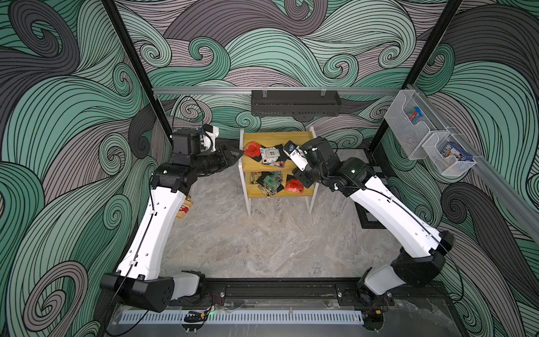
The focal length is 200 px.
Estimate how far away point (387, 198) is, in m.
0.436
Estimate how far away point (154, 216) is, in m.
0.422
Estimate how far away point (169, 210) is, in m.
0.434
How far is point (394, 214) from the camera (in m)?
0.425
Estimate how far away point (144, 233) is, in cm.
40.8
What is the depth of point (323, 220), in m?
0.943
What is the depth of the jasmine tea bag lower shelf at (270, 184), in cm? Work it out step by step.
Endpoints: (257, 184), (282, 184)
True span ≈ 10.6 cm
Span in pixels = 282 - 257 = 25 px
Depth = focal length * true span / span in pixels = 200 * 10.6 / 25 = 84.8 cm
